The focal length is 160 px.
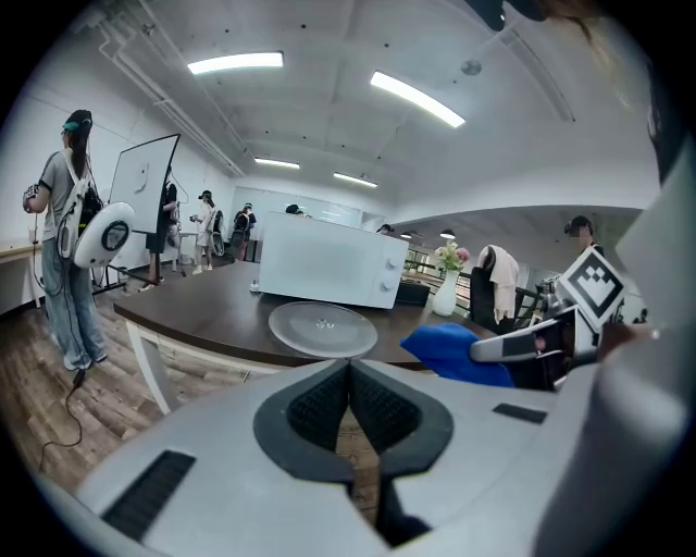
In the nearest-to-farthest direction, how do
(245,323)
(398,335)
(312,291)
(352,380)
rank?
(352,380)
(245,323)
(398,335)
(312,291)

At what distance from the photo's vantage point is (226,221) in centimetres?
457.6

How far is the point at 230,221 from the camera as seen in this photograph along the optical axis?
15.242 ft

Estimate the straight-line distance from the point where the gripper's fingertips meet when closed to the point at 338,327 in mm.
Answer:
285

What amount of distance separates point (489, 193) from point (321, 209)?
455.8 cm

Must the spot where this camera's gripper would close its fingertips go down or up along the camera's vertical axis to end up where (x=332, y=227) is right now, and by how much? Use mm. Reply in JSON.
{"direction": "up", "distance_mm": 200}

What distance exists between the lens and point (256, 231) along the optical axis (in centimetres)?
484.4

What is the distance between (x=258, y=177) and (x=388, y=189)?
4440mm

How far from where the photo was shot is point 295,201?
4891 mm

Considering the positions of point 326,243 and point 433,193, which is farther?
point 433,193

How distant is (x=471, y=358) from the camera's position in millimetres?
159

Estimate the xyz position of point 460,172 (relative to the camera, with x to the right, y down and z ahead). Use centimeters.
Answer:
(242.9, -227.1, 274.2)

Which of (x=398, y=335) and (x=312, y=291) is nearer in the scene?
(x=398, y=335)

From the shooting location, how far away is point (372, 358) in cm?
30.4

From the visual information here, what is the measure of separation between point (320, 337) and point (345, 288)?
211 millimetres

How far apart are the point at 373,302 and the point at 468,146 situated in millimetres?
3987

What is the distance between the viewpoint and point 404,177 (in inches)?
184.20

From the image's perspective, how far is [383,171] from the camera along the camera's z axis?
180.63 inches

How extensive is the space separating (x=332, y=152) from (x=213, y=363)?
5.428 metres

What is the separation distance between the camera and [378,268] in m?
0.523

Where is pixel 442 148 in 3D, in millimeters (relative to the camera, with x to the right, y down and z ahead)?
(2130, -2916, 2806)

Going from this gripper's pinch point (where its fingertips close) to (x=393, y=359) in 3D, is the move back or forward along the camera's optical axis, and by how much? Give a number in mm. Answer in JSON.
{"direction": "forward", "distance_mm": 201}

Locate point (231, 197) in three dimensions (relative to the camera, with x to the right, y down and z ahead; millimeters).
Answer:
(-3816, -2670, 4435)

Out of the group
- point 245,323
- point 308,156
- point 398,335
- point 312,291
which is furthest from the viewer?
point 308,156

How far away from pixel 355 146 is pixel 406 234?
128.80 inches

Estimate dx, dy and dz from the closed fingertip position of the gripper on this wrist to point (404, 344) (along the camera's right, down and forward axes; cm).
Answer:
(6.6, 3.2, 8.8)

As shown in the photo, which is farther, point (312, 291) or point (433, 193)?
point (433, 193)
